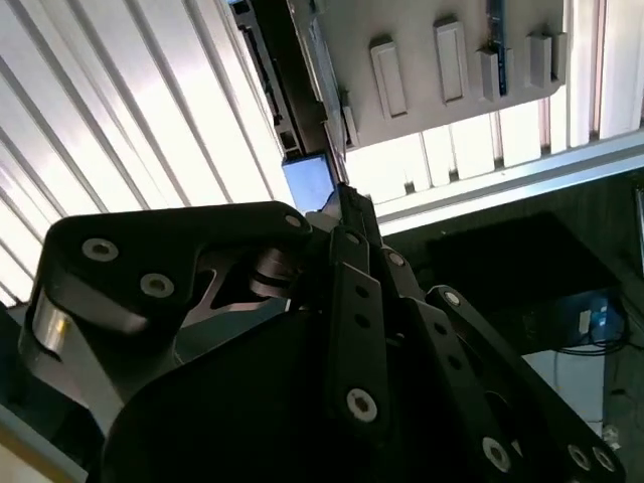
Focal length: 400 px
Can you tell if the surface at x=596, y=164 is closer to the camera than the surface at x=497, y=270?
Yep.
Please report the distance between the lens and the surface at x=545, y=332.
43.0 in.
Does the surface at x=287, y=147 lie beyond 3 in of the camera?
Yep.
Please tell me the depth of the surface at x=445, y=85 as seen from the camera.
11.7 in.
